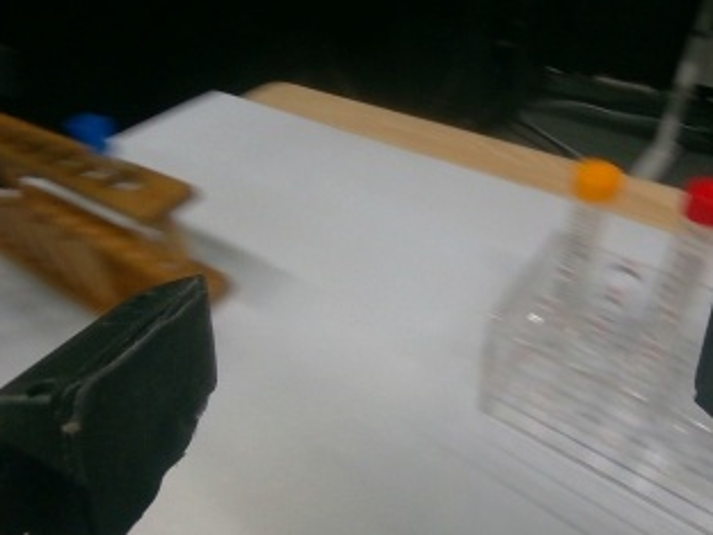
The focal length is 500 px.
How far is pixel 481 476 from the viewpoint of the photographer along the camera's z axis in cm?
23.7

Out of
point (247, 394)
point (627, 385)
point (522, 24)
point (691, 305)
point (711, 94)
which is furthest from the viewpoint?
point (711, 94)

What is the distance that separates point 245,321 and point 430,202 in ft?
0.59

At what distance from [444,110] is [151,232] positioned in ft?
4.30

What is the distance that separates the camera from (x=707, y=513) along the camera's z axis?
0.687 feet

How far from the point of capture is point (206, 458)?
0.862 feet

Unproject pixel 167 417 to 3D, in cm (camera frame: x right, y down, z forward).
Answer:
(-2.8, 2.2, 7.7)

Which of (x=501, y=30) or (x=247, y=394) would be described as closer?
(x=247, y=394)

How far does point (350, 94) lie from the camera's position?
1639 millimetres

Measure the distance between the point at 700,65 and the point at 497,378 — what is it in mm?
1551

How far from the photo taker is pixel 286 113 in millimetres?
566

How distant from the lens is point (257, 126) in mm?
545

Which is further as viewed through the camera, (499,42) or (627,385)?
(499,42)

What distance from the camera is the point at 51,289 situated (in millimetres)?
374

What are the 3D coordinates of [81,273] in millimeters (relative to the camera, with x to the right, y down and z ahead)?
(-175, 4, 335)

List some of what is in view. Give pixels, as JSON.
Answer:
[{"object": "clear rack", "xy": [606, 371]}]

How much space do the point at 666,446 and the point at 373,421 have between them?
145mm

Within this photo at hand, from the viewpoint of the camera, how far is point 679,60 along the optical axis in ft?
5.79
